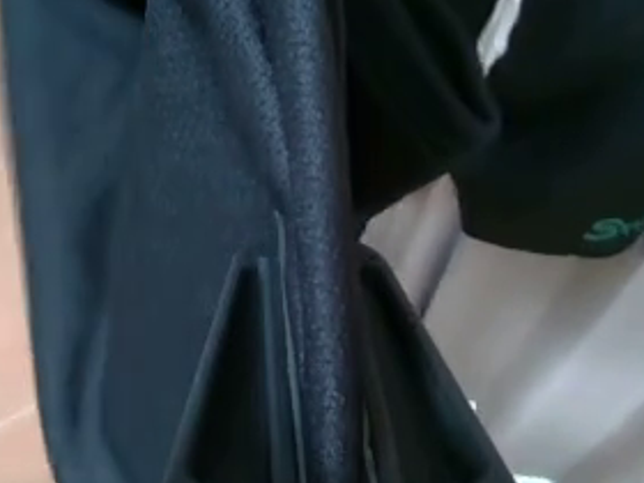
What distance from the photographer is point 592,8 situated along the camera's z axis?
48.0 cm

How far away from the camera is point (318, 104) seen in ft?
0.369

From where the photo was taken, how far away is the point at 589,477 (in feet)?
3.797

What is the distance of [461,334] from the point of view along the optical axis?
116.0cm

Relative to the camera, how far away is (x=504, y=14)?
18.04 inches

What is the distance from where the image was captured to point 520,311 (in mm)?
1009

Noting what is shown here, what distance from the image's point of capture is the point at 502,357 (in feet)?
3.639

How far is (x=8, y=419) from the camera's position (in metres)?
1.114

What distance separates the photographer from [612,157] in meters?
0.593
